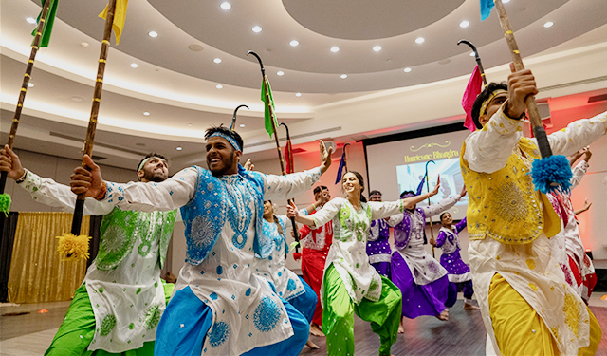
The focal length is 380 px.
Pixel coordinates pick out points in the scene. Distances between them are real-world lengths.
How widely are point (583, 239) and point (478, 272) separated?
788 cm

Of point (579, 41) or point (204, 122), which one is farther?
point (204, 122)

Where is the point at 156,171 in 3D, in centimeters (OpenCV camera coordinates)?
(-108, -5, 282)

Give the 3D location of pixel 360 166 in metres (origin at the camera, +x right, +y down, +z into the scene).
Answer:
(1.60, -0.32, 10.63)

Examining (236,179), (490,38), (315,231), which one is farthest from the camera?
(490,38)

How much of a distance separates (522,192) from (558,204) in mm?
1725

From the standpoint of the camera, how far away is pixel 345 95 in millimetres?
9398

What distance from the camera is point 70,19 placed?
17.0 ft

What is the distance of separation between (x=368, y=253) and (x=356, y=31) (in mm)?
3291

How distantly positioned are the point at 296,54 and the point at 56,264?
8.35 m

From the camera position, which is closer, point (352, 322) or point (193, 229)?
point (193, 229)

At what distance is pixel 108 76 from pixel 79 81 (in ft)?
2.37

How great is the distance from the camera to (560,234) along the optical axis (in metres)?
2.02

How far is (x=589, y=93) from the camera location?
7316mm

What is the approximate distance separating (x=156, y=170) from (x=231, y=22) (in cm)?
337

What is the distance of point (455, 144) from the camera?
28.8ft

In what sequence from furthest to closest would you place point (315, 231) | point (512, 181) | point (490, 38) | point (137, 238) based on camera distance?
point (490, 38)
point (315, 231)
point (137, 238)
point (512, 181)

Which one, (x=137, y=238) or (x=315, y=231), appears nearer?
(x=137, y=238)

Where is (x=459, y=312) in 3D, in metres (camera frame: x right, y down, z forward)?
(2.27, 1.96, 5.54)

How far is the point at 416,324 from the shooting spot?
494 centimetres

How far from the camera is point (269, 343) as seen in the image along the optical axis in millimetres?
1880

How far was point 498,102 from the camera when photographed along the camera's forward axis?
175cm

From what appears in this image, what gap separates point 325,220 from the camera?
121 inches
